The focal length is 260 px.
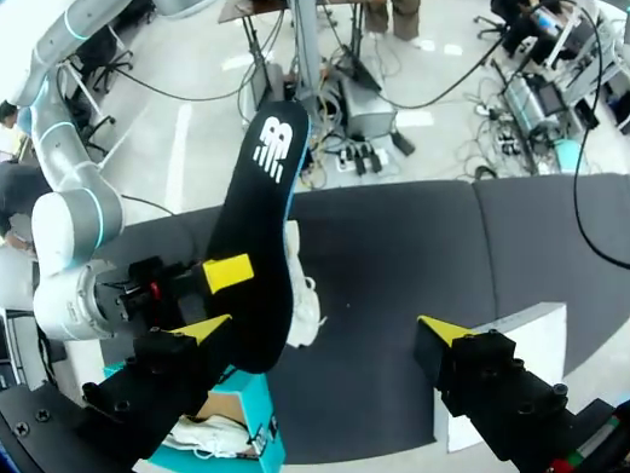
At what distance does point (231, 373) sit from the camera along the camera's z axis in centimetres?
48.0

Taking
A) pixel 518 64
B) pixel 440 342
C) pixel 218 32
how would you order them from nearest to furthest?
1. pixel 440 342
2. pixel 518 64
3. pixel 218 32

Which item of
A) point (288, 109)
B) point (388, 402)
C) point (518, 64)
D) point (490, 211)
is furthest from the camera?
point (518, 64)

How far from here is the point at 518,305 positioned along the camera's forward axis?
50.4 centimetres

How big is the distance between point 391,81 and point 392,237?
4.790 ft

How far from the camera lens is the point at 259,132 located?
0.723 feet

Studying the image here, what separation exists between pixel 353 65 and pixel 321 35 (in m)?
0.985

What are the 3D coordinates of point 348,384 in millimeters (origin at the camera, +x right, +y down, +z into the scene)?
(74, 341, 515)

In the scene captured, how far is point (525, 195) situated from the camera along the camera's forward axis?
1.813ft

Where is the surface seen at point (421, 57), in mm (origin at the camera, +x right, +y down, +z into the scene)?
(831, -1410, 1526)

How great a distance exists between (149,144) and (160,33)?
6.394 ft

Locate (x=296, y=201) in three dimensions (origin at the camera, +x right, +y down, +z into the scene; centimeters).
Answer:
(-4.3, -8.2, 59.8)

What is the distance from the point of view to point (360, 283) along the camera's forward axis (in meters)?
0.554

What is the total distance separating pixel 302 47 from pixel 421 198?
72.6cm

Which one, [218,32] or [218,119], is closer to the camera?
[218,119]

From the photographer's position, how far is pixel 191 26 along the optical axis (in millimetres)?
1920

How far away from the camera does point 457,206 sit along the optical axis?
1.855ft

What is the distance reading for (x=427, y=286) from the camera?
21.26 inches

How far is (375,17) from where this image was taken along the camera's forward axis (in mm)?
1388

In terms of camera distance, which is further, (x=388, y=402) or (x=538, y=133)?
(x=538, y=133)

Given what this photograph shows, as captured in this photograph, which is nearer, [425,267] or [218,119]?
[425,267]

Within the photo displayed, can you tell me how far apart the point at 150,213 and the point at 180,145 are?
0.520 meters

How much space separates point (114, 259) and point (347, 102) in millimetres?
1200
